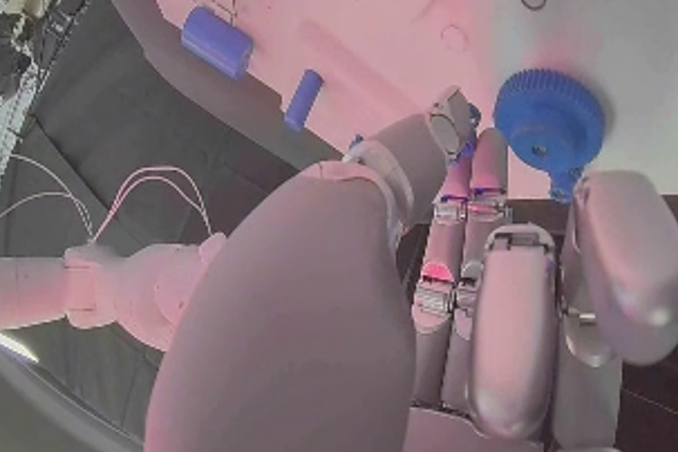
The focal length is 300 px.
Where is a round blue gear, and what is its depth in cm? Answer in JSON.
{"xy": [551, 121], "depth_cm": 12.9}
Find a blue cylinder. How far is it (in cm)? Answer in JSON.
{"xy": [309, 88], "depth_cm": 21.3}
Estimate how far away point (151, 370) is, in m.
1.134
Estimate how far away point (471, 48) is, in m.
0.140
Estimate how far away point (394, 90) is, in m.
0.207
